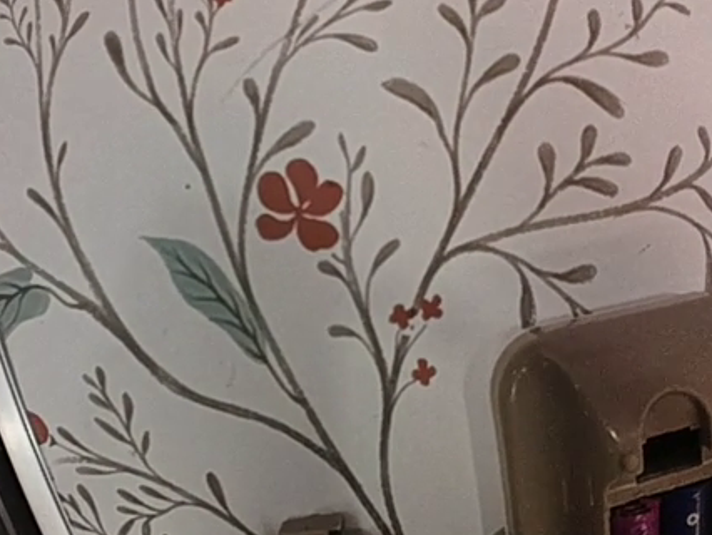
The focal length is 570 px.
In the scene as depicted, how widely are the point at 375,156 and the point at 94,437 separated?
0.243ft

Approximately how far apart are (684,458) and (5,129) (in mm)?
139

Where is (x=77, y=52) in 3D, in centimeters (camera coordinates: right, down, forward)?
(-5.5, -4.5, 10.1)

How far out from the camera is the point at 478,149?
98 mm

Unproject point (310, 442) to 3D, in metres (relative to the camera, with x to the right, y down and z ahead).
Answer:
(-0.008, 0.031, 0.097)

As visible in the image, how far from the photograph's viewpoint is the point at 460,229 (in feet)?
0.319

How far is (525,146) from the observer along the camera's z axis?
0.097 metres

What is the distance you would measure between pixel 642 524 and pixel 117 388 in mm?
94

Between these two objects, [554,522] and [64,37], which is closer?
[554,522]

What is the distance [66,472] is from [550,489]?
0.294 ft

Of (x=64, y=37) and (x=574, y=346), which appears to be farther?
(x=64, y=37)

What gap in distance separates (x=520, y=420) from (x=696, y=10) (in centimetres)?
9.1

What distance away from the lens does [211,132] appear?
3.90 inches

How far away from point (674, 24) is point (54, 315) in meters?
0.136

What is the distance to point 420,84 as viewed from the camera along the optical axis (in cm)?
9.8

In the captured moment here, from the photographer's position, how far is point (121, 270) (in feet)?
0.324

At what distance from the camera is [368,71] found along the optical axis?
9.9 centimetres

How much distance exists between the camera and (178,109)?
10.0 centimetres

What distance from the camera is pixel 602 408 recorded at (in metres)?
0.074

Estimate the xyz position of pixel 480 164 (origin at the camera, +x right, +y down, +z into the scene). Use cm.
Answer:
(2.2, -1.8, 9.8)
